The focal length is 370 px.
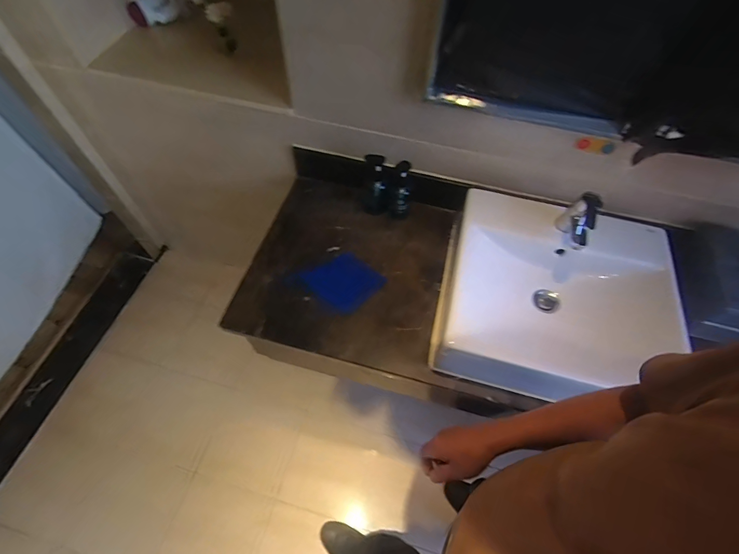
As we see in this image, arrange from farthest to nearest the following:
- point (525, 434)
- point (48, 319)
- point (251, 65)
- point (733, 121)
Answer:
point (48, 319) → point (251, 65) → point (733, 121) → point (525, 434)

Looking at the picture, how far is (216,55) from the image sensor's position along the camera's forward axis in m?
1.094

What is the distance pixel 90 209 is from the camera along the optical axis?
1420mm

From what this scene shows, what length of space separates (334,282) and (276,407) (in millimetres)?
678

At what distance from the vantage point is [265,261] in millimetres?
925

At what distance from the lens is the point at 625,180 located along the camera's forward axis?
0.844 metres

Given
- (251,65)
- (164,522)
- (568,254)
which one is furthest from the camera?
(164,522)

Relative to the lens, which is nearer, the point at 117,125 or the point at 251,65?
the point at 251,65

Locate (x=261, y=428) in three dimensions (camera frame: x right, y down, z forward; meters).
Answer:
(-0.384, 0.537, 1.308)

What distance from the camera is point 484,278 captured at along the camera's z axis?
2.889 feet

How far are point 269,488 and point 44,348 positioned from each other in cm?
109.8

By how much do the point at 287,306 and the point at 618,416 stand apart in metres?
0.660

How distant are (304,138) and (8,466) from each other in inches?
59.76

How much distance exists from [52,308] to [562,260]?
1840 mm

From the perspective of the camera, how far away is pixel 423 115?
32.85 inches

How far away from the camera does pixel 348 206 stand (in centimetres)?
103.9

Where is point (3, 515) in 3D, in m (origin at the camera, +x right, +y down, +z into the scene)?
(-1.146, 0.749, 1.156)

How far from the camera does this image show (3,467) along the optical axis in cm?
126.9

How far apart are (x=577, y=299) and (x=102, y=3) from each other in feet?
4.787

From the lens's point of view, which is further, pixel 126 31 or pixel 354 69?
pixel 126 31

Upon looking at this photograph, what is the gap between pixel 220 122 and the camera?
1.092m

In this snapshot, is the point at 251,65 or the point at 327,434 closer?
the point at 251,65

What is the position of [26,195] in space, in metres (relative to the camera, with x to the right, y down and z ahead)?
(-1.181, -0.280, 1.269)
